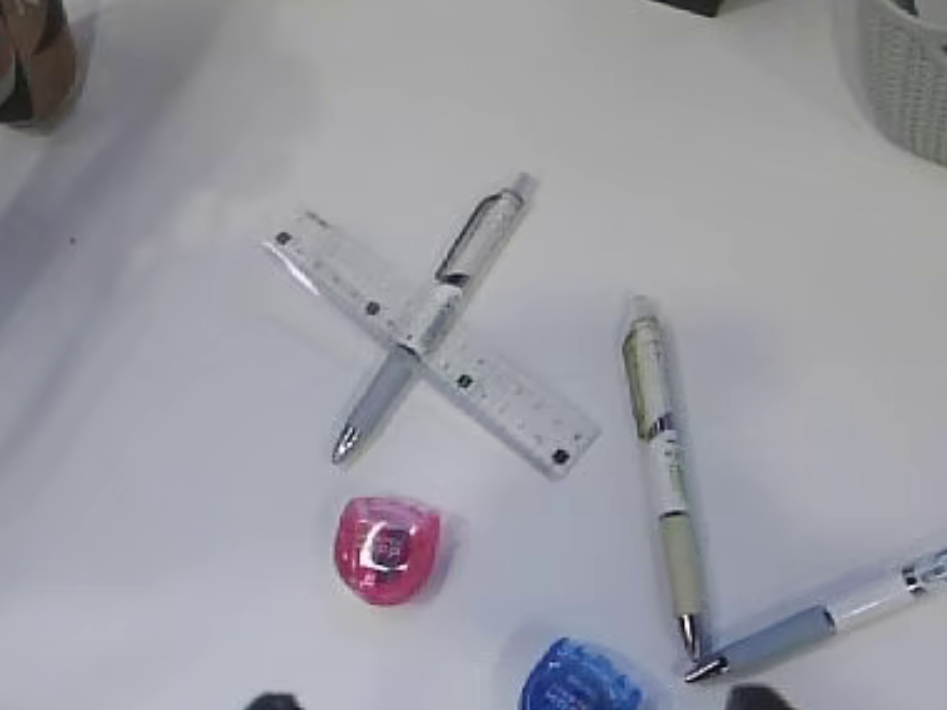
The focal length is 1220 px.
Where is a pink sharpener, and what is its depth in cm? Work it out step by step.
Location: (386, 551)
Opposite edges: (373, 604), (397, 499)
Size in the image = sqrt((397 - 373)^2 + (604 - 499)^2) = 108 px
True size: about 4.2 cm
Depth = focal length * true size / size in the image = 1220 * 4.2 / 108 = 47.4 cm
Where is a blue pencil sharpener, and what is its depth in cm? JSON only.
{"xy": [578, 701], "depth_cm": 42.9}
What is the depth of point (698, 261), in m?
0.506
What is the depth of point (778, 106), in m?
0.526
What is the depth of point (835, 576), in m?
0.452
